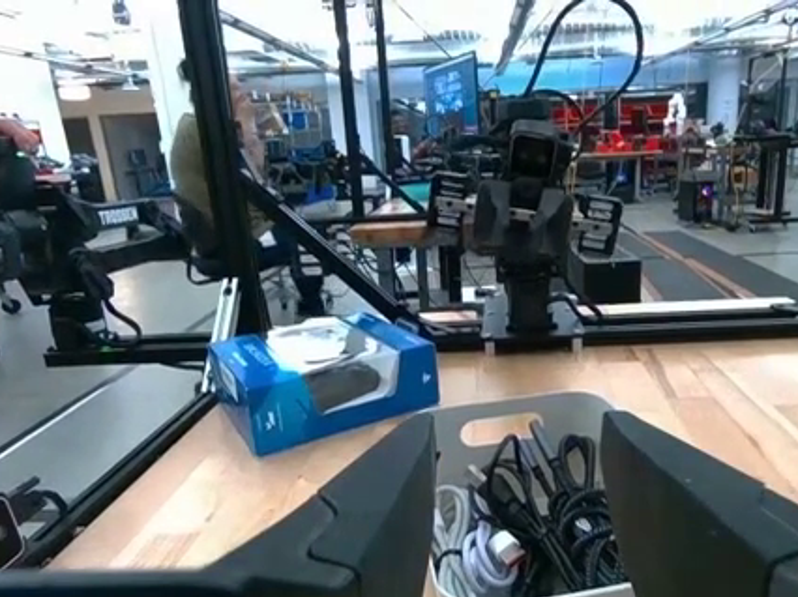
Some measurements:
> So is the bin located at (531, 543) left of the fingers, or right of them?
Right
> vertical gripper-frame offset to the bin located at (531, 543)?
6.8 inches down
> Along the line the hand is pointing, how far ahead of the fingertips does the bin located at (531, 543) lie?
Roughly 7.2 inches
